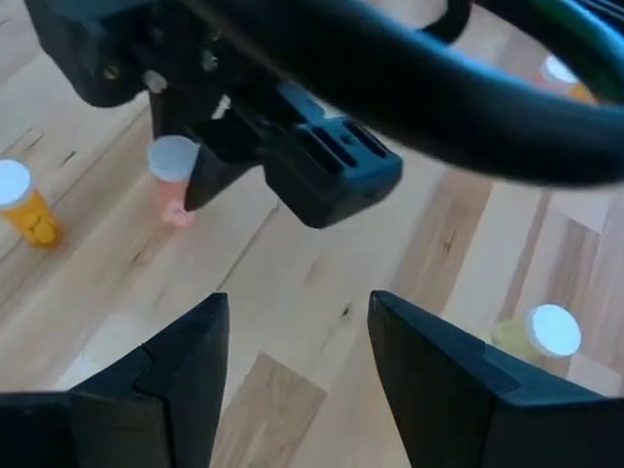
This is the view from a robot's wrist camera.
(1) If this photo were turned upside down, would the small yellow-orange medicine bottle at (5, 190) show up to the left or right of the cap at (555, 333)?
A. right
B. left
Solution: A
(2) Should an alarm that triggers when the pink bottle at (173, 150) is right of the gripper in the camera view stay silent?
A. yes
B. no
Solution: A
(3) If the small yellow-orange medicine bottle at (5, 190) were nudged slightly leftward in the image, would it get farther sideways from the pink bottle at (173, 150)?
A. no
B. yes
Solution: B
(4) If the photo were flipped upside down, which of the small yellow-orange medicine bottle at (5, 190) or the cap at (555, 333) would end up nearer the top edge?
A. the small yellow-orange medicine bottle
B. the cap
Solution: B
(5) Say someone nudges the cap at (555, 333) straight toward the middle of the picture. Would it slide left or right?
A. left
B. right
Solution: A
